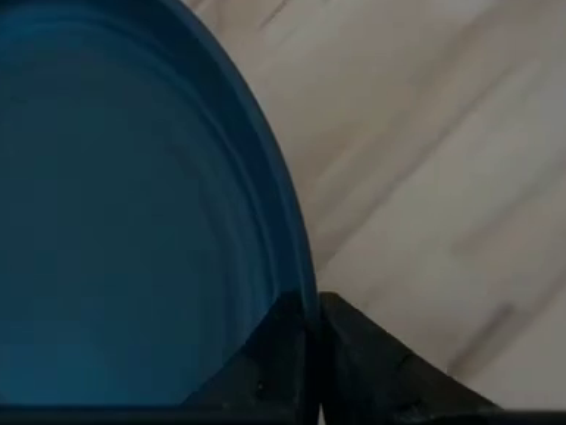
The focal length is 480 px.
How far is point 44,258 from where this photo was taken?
5.59 inches

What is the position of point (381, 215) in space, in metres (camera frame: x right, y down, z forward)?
(0.037, 0.001, 0.181)

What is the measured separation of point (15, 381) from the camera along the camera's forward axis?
5.63 inches

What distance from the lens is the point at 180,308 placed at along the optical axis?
0.128 metres

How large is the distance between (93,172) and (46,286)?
38 mm

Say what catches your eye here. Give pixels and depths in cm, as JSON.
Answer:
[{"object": "blue plate", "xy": [50, 233], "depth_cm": 14.2}]

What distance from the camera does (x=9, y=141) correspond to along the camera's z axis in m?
0.146

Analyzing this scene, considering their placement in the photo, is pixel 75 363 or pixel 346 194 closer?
pixel 75 363

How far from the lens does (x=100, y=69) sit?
0.137 m

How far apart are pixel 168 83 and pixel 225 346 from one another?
0.073m

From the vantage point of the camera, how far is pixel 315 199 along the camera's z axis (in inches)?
7.21

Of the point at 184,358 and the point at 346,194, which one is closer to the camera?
the point at 184,358

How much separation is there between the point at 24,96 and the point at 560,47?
0.193m

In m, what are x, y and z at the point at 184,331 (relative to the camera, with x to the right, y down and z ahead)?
(-0.027, 0.032, 0.127)

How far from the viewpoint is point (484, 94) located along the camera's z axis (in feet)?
0.613

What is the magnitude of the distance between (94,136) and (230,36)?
8.3 centimetres

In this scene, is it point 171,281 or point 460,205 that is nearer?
point 171,281

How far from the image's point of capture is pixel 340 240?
18.0 centimetres
